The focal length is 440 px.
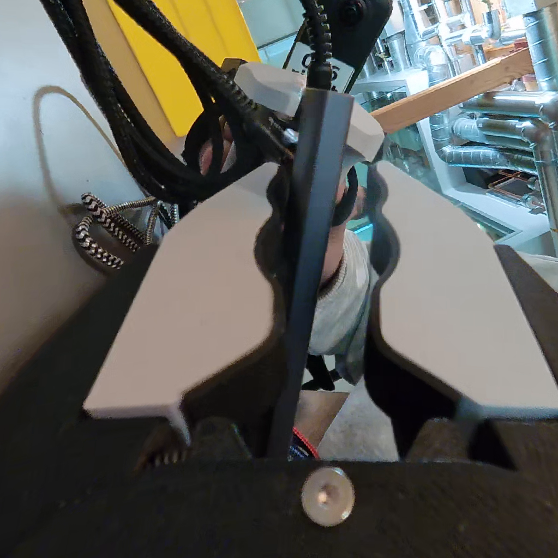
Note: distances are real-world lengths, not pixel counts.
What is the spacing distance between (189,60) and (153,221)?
0.12 metres

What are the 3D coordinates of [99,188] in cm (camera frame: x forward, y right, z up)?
(19.9, -7.6, 4.3)

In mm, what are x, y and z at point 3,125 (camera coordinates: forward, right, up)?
(145, -86, 51)

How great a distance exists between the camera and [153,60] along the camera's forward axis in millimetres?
381

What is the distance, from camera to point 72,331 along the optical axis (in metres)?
0.08

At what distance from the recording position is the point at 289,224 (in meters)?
0.12

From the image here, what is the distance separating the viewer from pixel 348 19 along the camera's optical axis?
234 mm

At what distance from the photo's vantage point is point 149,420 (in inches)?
2.74

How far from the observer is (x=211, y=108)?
0.448 feet

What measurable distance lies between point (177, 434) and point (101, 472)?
0.01 metres

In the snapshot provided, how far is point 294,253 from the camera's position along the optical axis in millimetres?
119

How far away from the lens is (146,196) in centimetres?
24.7

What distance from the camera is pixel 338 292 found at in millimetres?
363

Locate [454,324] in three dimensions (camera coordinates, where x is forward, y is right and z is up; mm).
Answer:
(74, 30, -7)
